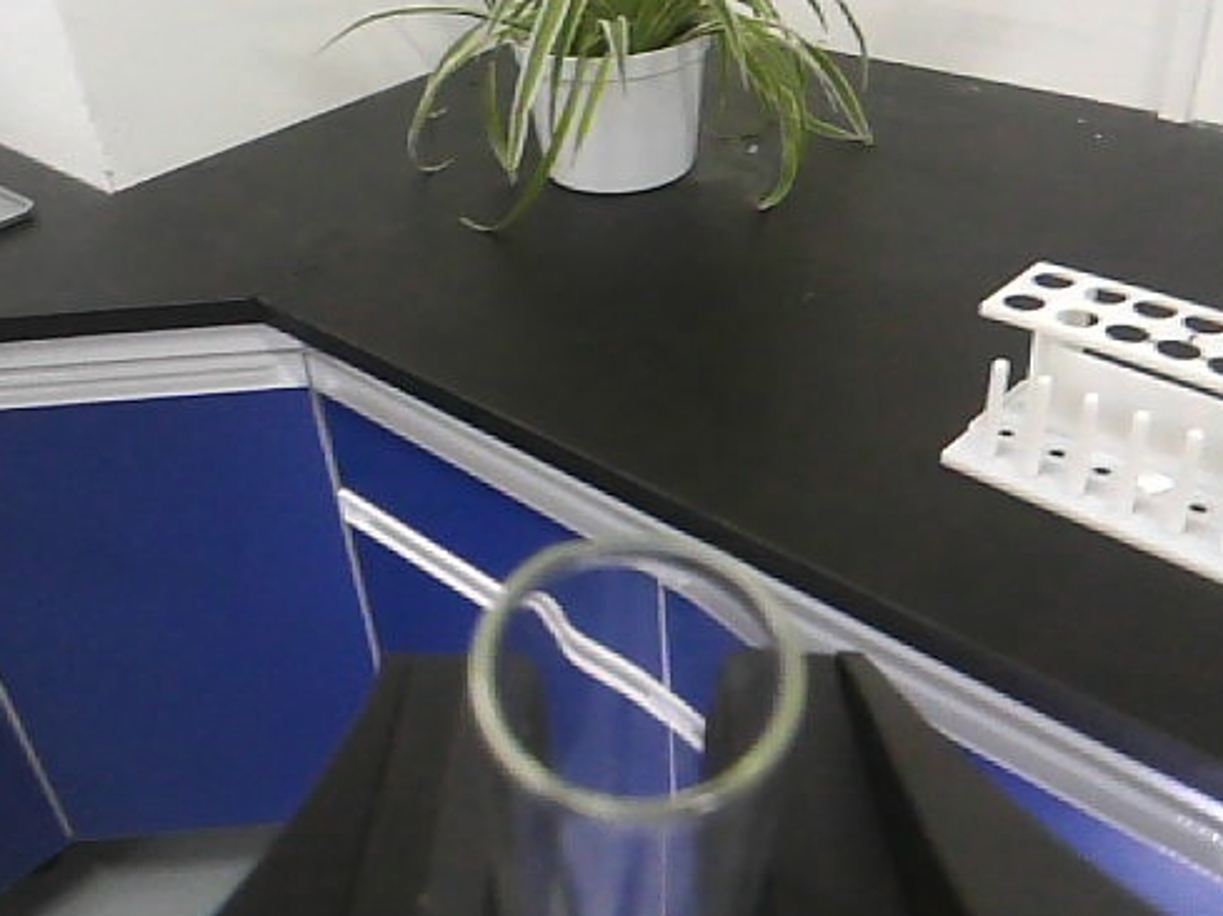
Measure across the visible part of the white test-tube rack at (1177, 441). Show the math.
Actual span ≈ 13.9 cm
Opposite edges: (1142, 548), (1221, 311)
Span in the image = √((1221 - 1142)² + (548 - 311)²) = 250 px
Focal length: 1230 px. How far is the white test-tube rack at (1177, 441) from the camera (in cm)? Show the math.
Distance = focal length · actual span / span in the image = 1230 · 13.9 / 250 = 68.4 cm
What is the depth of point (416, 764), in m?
0.103
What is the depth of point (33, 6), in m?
1.084
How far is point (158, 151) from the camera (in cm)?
117.6
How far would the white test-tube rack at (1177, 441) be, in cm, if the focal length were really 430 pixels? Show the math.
Distance = focal length · actual span / span in the image = 430 · 13.9 / 250 = 23.9 cm
